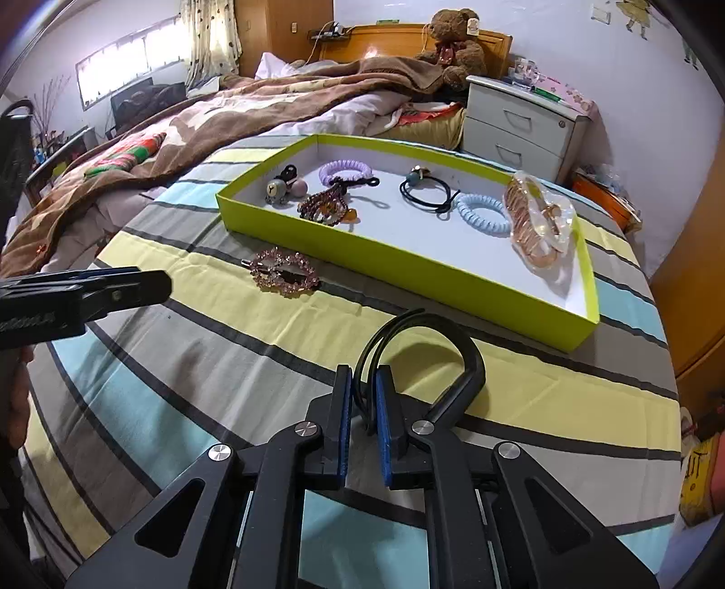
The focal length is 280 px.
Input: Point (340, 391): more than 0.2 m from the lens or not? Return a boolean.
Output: false
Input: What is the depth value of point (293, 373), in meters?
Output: 0.136
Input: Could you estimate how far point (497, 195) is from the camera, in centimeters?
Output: 22.6
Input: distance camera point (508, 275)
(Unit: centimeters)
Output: 17.6
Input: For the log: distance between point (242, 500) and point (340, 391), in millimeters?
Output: 54
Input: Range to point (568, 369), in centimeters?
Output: 13.1
